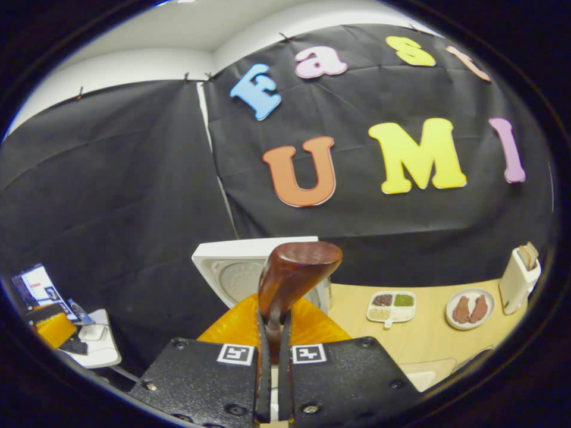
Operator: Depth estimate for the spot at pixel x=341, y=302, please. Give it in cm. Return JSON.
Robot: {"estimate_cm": 59.0}
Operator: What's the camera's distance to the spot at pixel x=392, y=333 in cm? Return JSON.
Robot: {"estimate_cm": 36.9}
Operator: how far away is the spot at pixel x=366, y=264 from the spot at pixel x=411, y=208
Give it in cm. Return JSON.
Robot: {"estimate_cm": 32.1}
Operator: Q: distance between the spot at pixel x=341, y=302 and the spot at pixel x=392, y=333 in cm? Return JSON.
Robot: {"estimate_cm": 25.0}
